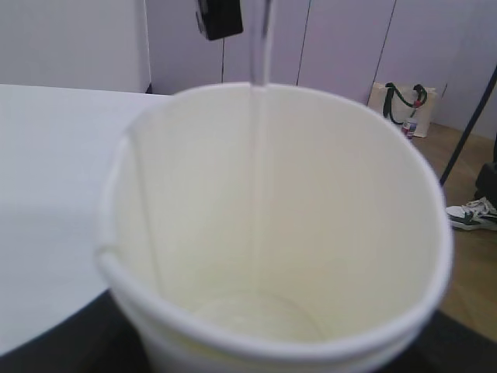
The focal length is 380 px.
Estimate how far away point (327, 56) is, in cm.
164.1
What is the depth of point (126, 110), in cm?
43.1
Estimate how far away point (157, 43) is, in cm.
159.9
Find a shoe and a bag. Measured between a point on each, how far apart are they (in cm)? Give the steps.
Shoe: at (477, 214), depth ≈ 140.1 cm
Bag: at (392, 100), depth ≈ 178.7 cm
Offset in the image plane ≈ 51.2 cm
Depth offset = 178.7 − 140.1 = 38.6 cm
Distance = √(offset in the image plane² + depth offset²) = √(51.2² + 38.6²) = 64.1 cm
